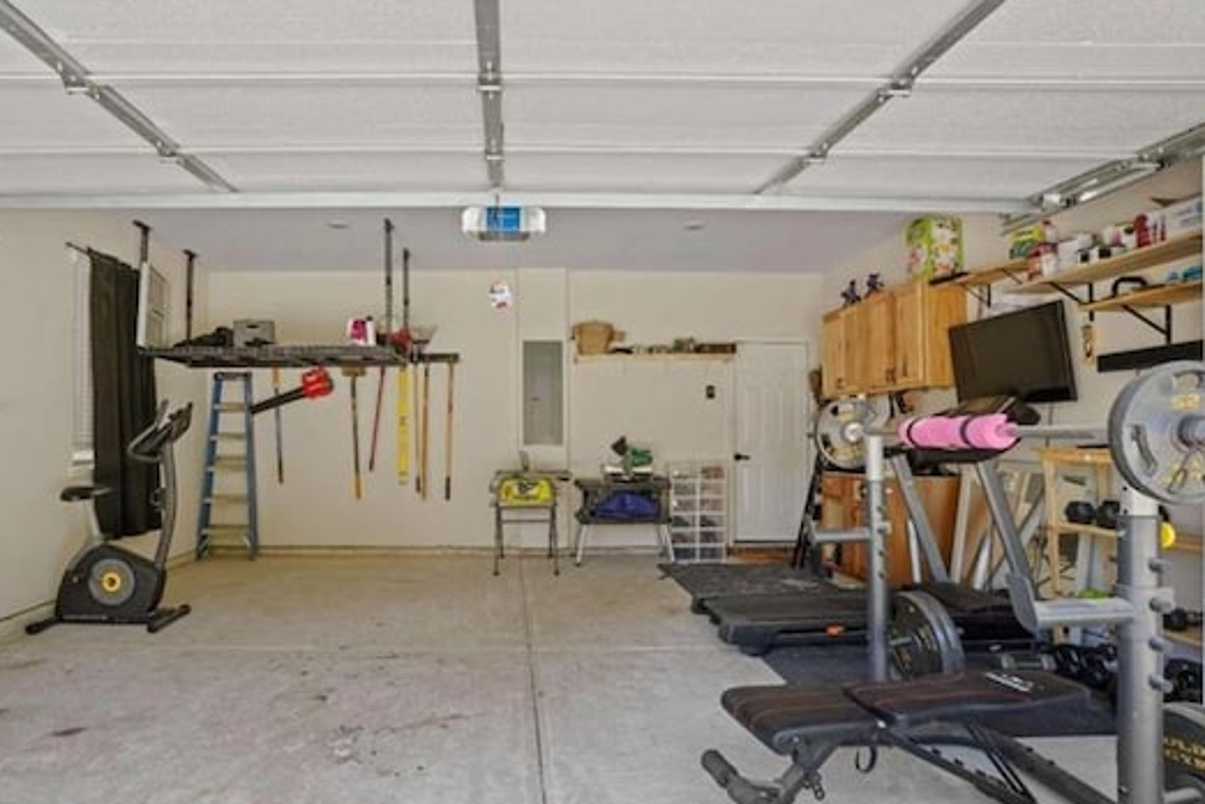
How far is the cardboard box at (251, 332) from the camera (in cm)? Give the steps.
Edges: (231, 332), (276, 332)
Real size ≈ 37.8 cm
Size in pixels = 276 − 231 = 45 px
Focal length ≈ 670 px
Depth = focal length × real size ÷ size in pixels = 670 × 37.8 ÷ 45 = 562.8 cm
